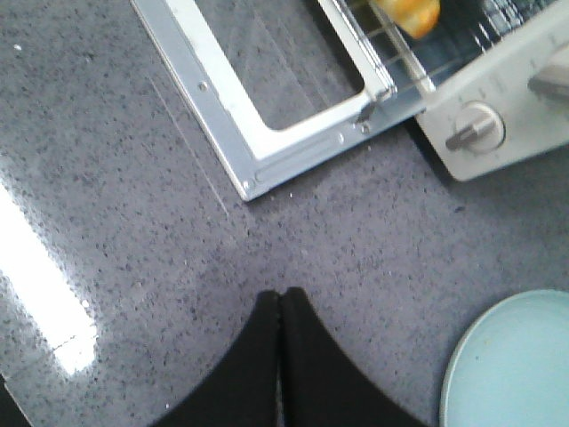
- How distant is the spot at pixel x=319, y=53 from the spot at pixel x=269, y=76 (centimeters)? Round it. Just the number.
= 5
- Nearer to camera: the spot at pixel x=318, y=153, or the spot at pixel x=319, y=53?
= spot at pixel x=318, y=153
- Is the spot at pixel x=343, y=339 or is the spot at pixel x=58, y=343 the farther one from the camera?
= spot at pixel x=343, y=339
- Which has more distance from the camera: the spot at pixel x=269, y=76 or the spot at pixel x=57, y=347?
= spot at pixel x=269, y=76
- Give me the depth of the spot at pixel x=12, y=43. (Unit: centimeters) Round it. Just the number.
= 29
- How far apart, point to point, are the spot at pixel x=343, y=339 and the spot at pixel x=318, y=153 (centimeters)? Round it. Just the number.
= 14
